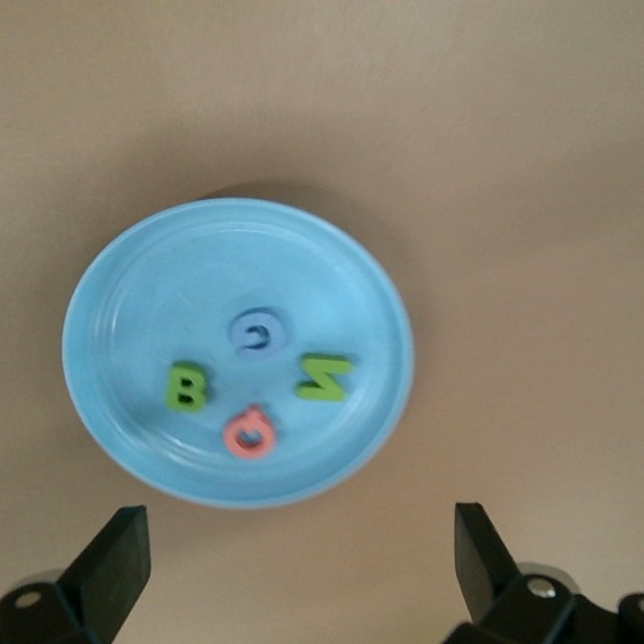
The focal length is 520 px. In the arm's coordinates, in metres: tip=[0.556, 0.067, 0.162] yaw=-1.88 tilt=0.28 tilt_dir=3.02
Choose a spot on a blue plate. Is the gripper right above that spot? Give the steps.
Blue plate: pixel (239, 345)
Where the gripper would land: (299, 323)
Offset right in the picture ≈ -0.036 m
Offset up in the picture ≈ -0.010 m
Picture right, in the arm's axes = (cos(yaw), sin(yaw)) = (cos(-1.88), sin(-1.88)) = (-0.304, -0.953)
Picture up, in the arm's axes = (-sin(yaw), cos(yaw)) = (0.953, -0.304)
Move = offset right × picture right + offset up × picture up = -0.036 × (-0.304, -0.953) + (-0.010) × (0.953, -0.304) = (0.001, 0.037) m
New position = tip + move = (0.556, 0.067) + (0.001, 0.037) = (0.557, 0.104) m
Length of the move = √(0.001² + 0.037²) = 0.037 m
Lined up (within 0.02 m)? 0.037 ≥ 0.02, so no
